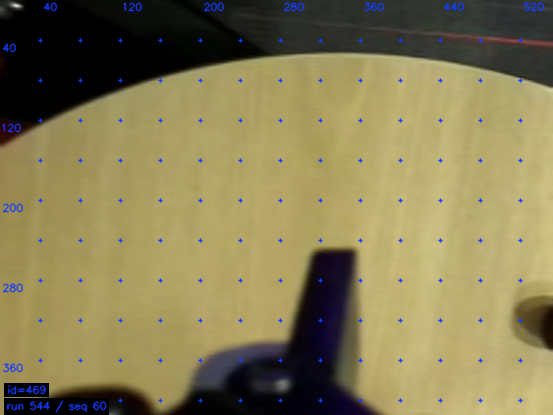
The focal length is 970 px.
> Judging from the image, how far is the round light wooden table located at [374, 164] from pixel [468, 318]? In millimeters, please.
128 mm
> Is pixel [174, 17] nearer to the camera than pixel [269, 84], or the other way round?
Pixel [269, 84]
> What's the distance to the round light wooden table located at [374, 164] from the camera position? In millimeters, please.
668 mm
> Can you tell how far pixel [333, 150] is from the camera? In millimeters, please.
671 mm
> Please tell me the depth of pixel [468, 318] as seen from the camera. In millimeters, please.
674 mm
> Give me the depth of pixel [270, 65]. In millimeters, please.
671 mm
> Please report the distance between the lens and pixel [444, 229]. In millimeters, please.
667 mm
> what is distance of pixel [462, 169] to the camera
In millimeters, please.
660 mm
